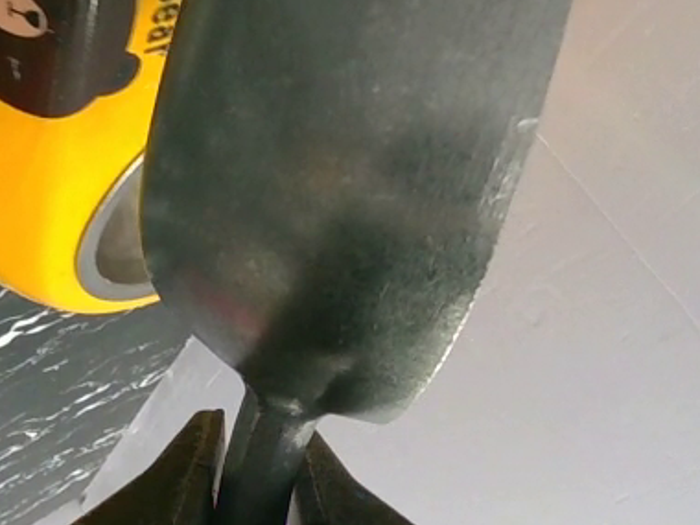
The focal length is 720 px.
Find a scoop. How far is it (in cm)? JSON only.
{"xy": [363, 52], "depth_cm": 8.3}
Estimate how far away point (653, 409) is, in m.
0.317
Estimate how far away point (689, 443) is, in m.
0.311
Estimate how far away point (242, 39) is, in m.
0.088
